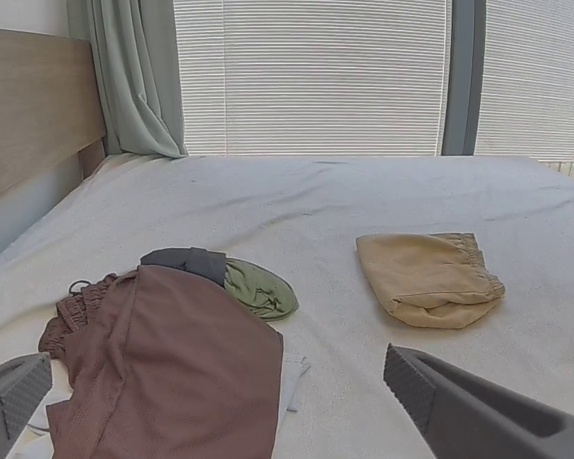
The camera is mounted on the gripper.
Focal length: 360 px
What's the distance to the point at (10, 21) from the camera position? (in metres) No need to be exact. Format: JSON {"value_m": 0.7}
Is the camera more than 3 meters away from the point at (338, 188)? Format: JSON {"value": false}
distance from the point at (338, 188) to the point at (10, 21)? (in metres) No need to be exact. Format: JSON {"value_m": 1.1}
